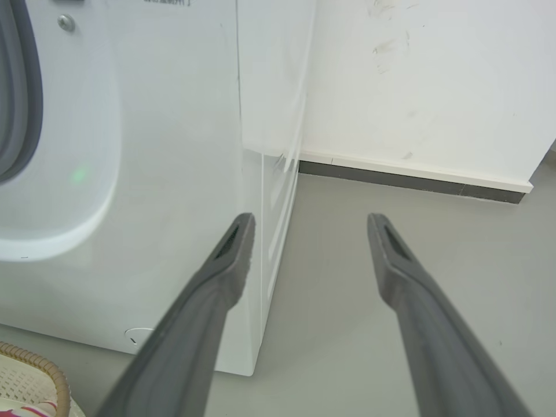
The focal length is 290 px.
**Looking at this photo, what's the depth of the dark baseboard at [412, 179] (centimeters)?**
81.2 cm

**What's the distance to the spot at pixel [327, 117] from the camera position (centimeters)?**
77.5 cm

**How far are the dark baseboard at [412, 179] and the spot at pixel [179, 193] from each other (centimeters)?**
76.9 cm

